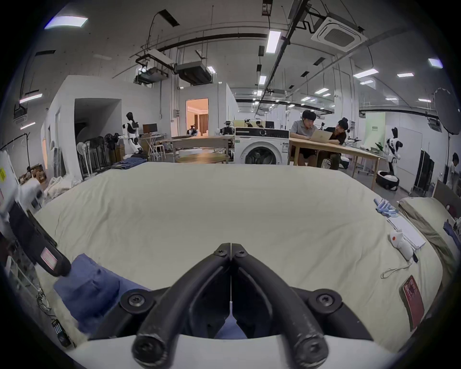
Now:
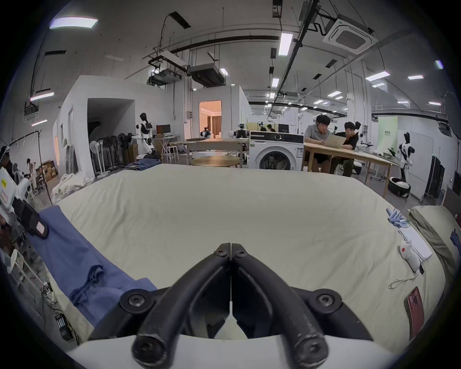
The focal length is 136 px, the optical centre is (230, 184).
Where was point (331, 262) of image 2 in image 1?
[318, 253]
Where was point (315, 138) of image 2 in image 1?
[301, 134]
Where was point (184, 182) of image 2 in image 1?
[169, 179]
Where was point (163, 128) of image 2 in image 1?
[150, 127]
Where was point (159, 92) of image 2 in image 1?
[146, 90]
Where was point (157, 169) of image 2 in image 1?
[143, 167]
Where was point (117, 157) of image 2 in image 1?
[104, 158]
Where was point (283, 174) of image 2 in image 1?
[271, 169]
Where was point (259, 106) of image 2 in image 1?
[246, 104]
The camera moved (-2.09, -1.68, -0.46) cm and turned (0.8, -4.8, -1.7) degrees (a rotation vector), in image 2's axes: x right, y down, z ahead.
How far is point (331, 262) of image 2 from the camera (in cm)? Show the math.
Same point in image 1: (318, 253)
Lens distortion: too large to triangulate
Depth by eye ≈ 22.5 cm
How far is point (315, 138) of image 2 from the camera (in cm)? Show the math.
Same point in image 1: (301, 134)
Lens distortion: too large to triangulate
Depth by eye ≈ 178.5 cm
